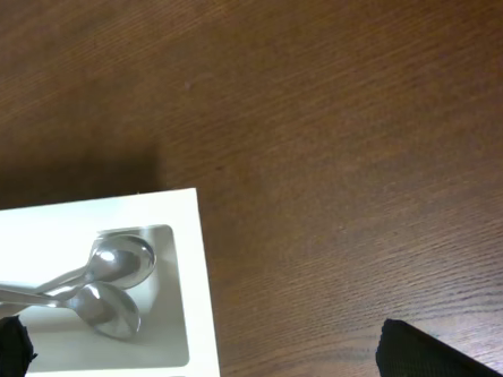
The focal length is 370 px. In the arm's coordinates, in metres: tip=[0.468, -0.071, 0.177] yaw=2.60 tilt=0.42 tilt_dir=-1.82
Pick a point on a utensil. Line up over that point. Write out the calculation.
Utensil: at (124, 259)
Spot straight below the gripper: (232, 242)
Offset right in the image: about -0.081 m
Offset up in the image: about -0.013 m
Image right, in the arm's axes = (cos(yaw), sin(yaw)) = (cos(2.60), sin(2.60)) = (-0.857, 0.516)
Image up, in the arm's axes = (-sin(yaw), cos(yaw)) = (-0.516, -0.857)
Move = offset right * image right + offset up * image up = -0.081 * (-0.857, 0.516) + (-0.013) * (-0.516, -0.857) = (0.076, -0.031) m
Goal = tip + move = (0.468, -0.071) + (0.076, -0.031) = (0.544, -0.102) m
Length of the move = sqrt(0.076^2 + (-0.031)^2) = 0.082 m
Lined up to begin with (within 0.02 m)? 0.082 >= 0.02, so no
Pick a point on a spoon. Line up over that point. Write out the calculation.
Spoon: at (101, 303)
Spot straight below the gripper: (232, 242)
Offset right in the image: about -0.100 m
Offset up in the image: about -0.050 m
Image right, in the arm's axes = (cos(yaw), sin(yaw)) = (cos(2.60), sin(2.60)) = (-0.857, 0.516)
Image up, in the arm's axes = (-sin(yaw), cos(yaw)) = (-0.516, -0.857)
Move = offset right * image right + offset up * image up = -0.100 * (-0.857, 0.516) + (-0.050) * (-0.516, -0.857) = (0.112, -0.009) m
Goal = tip + move = (0.468, -0.071) + (0.112, -0.009) = (0.580, -0.080) m
Length of the move = sqrt(0.112^2 + (-0.009)^2) = 0.112 m
Lined up to begin with (within 0.02 m)? 0.112 >= 0.02, so no
